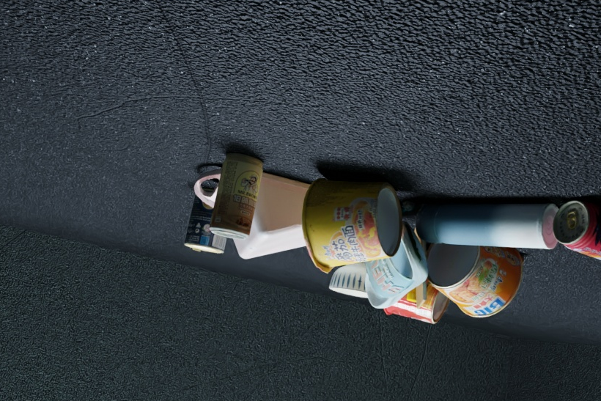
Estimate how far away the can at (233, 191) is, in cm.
97.7
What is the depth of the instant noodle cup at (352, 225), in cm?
98.8
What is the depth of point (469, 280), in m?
1.120
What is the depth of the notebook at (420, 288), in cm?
118.7
